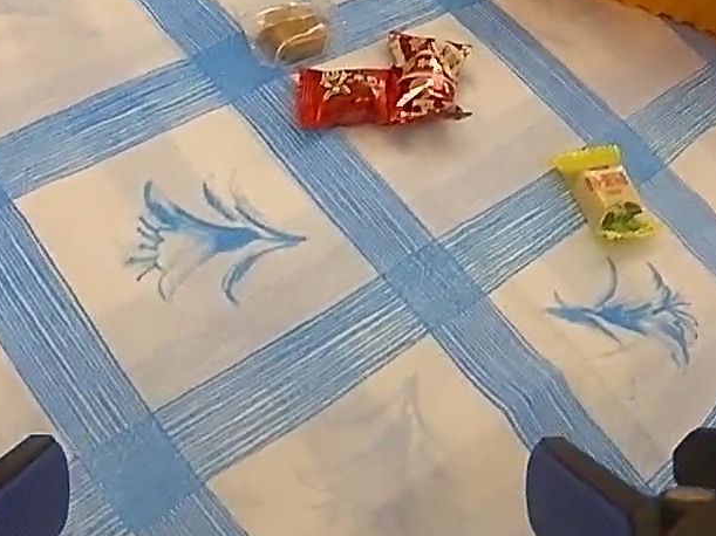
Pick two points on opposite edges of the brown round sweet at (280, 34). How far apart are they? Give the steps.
Actual span ≈ 3.2 cm
Endpoints: (253, 41), (330, 24)
Span in the image = sqrt((330 - 253)^2 + (41 - 24)^2) = 79 px
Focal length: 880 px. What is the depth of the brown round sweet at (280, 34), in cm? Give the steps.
Distance = focal length * actual span / span in the image = 880 * 3.2 / 79 = 35.6 cm
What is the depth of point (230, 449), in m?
0.250
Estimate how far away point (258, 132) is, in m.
0.320
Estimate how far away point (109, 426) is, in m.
0.247
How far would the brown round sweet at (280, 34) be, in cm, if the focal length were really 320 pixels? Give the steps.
Distance = focal length * actual span / span in the image = 320 * 3.2 / 79 = 13.0 cm
